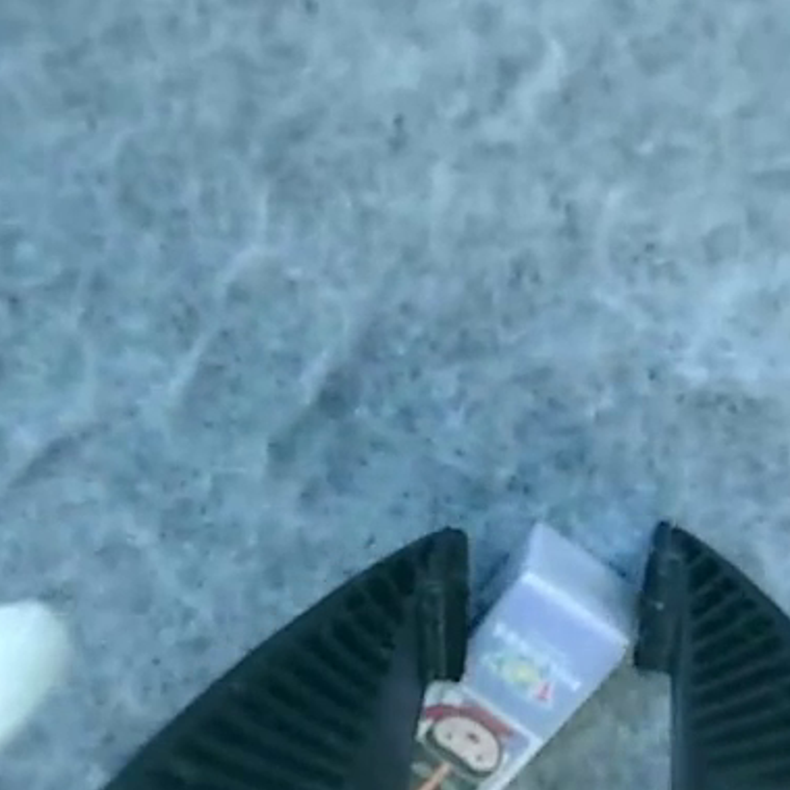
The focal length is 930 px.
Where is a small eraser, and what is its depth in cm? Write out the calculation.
Pixel: (554, 637)
Opposite edges: (440, 684), (539, 748)
Apparent size = sqrt((539 - 440)^2 + (748 - 684)^2) = 118 px
Actual size ≈ 1.4 cm
Distance from the camera = focal length * actual size / apparent size = 930 * 1.4 / 118 = 11.0 cm
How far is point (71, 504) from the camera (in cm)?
13.3
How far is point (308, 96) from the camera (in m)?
0.114
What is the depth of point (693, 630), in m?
0.103
